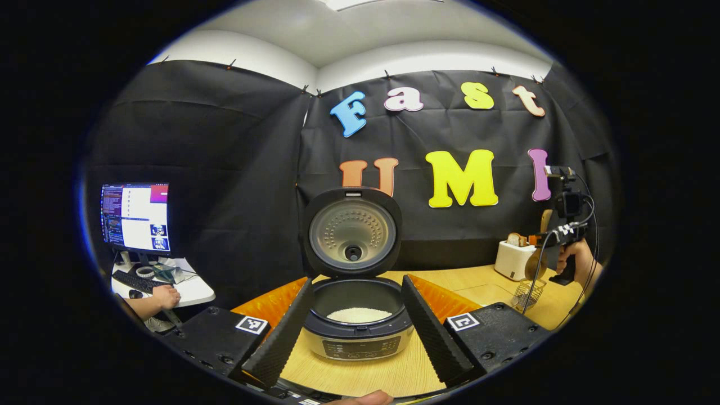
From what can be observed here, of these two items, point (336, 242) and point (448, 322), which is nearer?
point (448, 322)

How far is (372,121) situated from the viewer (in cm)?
90.4

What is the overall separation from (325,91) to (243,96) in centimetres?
64.1

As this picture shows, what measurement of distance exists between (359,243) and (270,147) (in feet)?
2.740

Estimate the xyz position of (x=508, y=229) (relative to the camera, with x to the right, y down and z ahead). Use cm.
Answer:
(68.5, 13.1, 59.4)

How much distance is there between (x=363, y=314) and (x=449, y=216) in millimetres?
602

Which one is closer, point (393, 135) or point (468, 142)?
point (468, 142)

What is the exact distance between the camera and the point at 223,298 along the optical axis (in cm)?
59.2

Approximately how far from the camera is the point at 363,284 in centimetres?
36.6

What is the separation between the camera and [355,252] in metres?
0.390

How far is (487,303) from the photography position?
0.347 m

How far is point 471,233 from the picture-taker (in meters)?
0.681

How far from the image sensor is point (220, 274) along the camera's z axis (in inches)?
24.45

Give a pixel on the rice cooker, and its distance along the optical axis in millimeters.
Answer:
[357, 315], 330 millimeters

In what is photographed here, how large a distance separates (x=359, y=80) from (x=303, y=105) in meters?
0.468

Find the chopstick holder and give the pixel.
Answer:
[529,292]

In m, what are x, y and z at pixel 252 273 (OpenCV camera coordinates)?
(-0.565, 0.420, 0.756)

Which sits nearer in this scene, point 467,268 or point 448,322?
point 448,322

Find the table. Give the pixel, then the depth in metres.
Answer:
(484, 280), 0.508 metres

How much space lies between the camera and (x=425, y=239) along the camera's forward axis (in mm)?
767

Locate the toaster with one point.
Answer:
(512,260)
